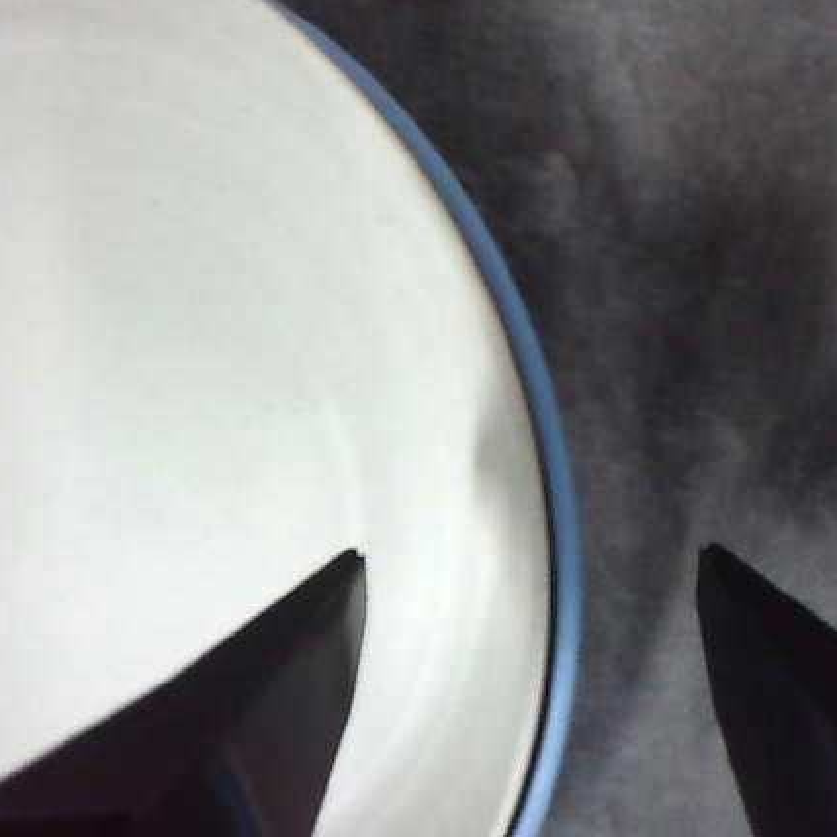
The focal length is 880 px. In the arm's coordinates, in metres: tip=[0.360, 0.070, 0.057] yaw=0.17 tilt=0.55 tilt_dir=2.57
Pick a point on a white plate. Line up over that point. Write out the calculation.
White plate: pixel (202, 356)
Where the gripper would land: (539, 574)
Error right in the picture ≈ -0.073 m
Error up in the picture ≈ 0.030 m
Picture right, in the arm's axes = (cos(yaw), sin(yaw)) = (cos(0.17), sin(0.17)) = (0.986, 0.169)
Picture up, in the arm's axes = (-sin(yaw), cos(yaw)) = (-0.169, 0.986)
Move = error right × picture right + error up × picture up = -0.073 × (0.986, 0.169) + 0.030 × (-0.169, 0.986) = (-0.077, 0.017) m
Target = tip + move = (0.360, 0.070) + (-0.077, 0.017) = (0.283, 0.087) m
Distance to move = √((-0.077)² + 0.017²) = 0.079 m
Lined up already (within 0.02 m)? 0.079 ≥ 0.02, so no
